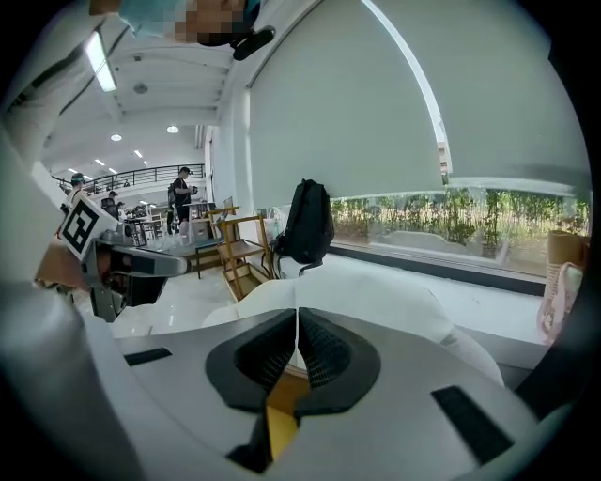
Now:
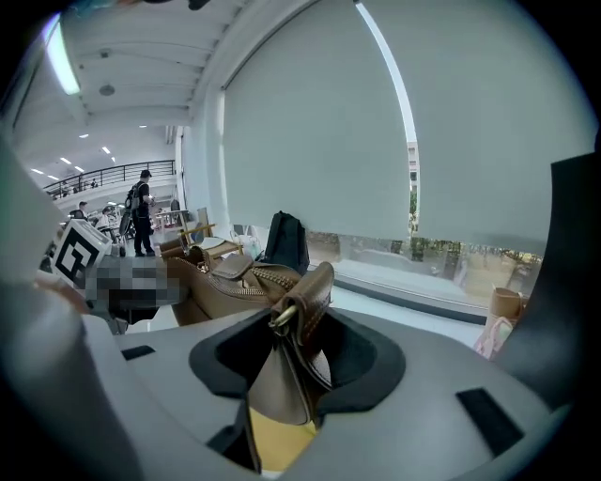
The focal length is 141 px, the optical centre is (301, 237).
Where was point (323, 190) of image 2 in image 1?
[346, 151]
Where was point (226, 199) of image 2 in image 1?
[251, 187]
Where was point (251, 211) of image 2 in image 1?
[275, 192]
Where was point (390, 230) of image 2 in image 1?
[422, 179]
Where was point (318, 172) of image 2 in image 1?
[341, 135]
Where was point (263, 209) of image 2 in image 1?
[286, 187]
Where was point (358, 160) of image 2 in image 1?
[378, 115]
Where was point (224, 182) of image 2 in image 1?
[250, 171]
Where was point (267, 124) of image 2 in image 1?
[289, 106]
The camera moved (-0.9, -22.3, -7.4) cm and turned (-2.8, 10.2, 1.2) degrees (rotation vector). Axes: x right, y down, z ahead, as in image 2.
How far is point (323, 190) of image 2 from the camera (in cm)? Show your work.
In image 1: (346, 151)
Lens distortion: too large to triangulate
Estimated depth: about 72.1 cm
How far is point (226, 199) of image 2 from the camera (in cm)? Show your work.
In image 1: (251, 187)
Lens distortion: small
With the camera's turn undone = (251, 187) rotated by (2.8, -10.2, -1.2) degrees = (218, 176)
Parallax in y = 176 - 199 = -23 px
Pixels from centre = 176 - 237 = -61 px
Depth = (focal length * move down - pixels from centre * move ahead) / parallax = (141 * (-22.3) - (-61) * (-7.4)) / (-23) = (-3144.3 - 451.4) / (-23) = -3595.7 / (-23) = 156.3 cm
